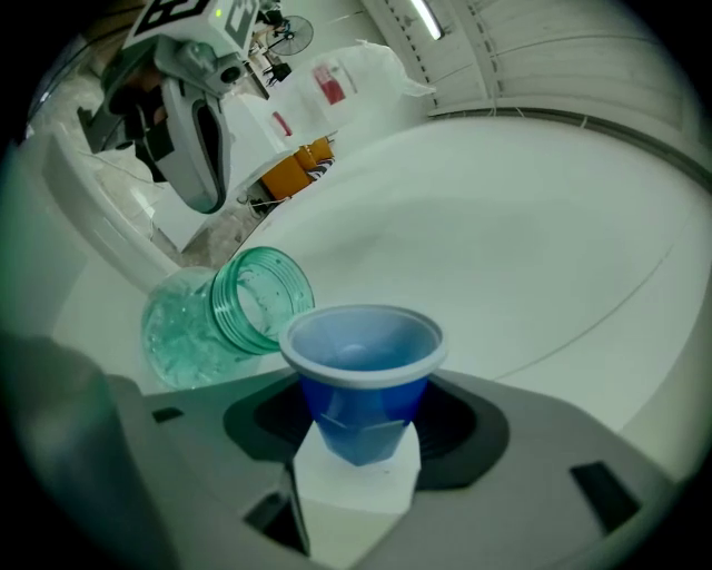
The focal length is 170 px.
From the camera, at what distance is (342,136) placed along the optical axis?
2.499 meters

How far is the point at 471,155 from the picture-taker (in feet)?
1.402

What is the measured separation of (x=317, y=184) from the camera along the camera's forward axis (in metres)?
1.248

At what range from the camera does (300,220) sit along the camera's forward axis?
0.660 m

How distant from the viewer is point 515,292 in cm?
13.5

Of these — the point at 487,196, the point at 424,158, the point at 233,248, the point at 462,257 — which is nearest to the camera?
the point at 462,257

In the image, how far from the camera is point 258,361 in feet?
0.726

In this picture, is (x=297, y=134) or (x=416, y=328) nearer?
(x=416, y=328)

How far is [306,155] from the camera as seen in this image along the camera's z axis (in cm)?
137.4

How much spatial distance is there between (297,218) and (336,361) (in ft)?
2.503

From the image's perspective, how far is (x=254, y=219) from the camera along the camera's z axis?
54.08 inches

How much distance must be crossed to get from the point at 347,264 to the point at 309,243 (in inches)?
8.07

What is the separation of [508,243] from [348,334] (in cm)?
22.9

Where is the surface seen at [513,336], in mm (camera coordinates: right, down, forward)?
(134, 49, 113)

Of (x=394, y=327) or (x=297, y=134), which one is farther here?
(x=297, y=134)

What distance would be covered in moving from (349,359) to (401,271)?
15.4 cm

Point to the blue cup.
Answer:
(362, 372)

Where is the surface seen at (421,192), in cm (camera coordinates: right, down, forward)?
(14.8, -21.8, 36.9)
